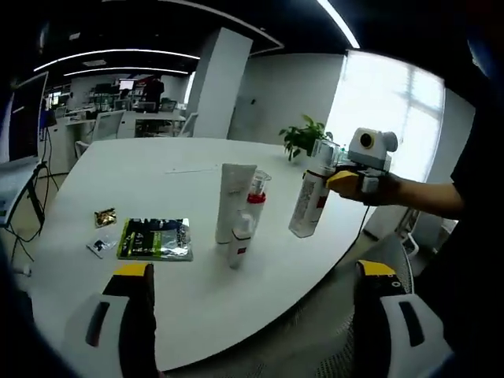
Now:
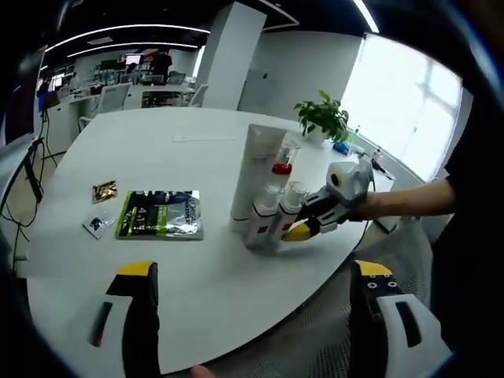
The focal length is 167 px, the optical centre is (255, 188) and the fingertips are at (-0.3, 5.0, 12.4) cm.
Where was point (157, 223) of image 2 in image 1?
[153, 246]
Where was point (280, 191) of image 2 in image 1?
[255, 218]
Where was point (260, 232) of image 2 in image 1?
[239, 253]
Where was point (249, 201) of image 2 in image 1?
[228, 227]
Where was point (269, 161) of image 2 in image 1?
[243, 193]
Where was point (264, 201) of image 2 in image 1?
[241, 227]
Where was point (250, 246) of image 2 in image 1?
[233, 265]
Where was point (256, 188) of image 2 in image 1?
[233, 216]
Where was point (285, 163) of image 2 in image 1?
[259, 193]
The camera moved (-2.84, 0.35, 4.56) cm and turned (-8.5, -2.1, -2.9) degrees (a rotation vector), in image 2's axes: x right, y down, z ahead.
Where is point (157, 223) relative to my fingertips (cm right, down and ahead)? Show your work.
Same point in image 1: (153, 246)
Lens distortion: too large to triangulate
Depth by eye: about 24.8 cm
Right of the camera: about -16.9 cm
Down from the camera: about 6.0 cm
Offset = (right, down, depth) - fingertips = (-16.9, 6.0, 24.8) - (-0.3, 5.0, 12.4) = (-16.6, 1.0, 12.4) cm
Between the fingers? no
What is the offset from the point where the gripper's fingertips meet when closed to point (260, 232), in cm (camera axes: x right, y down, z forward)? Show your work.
Same point in image 1: (239, 253)
Lens distortion: small
Corrected for the turn = (239, 253) rotated by (8.5, 2.1, 2.9) degrees = (243, 225)
Disparity in x = 243 - 260 = -17 px
Pixels from centre = 243 - 255 = -12 px
Depth = (focal length * move right - pixels from centre * move ahead) / disparity = (167 * (-2.84) - (-12) * 4.56) / (-17) = (-474.28 - (-54.72)) / (-17) = -419.56 / (-17) = 24.7 cm
Right of the camera = (x - centre x) * depth / focal length = (260 - 255) * 24.7 / 167 = 0.7 cm
Down from the camera = (y - centre y) * depth / focal length = (232 - 188) * 24.7 / 167 = 6.5 cm
Offset = (right, down, depth) - fingertips = (0.7, 6.5, 24.7) - (-0.3, 5.0, 12.4) = (1.0, 1.5, 12.3) cm
Between the fingers? no
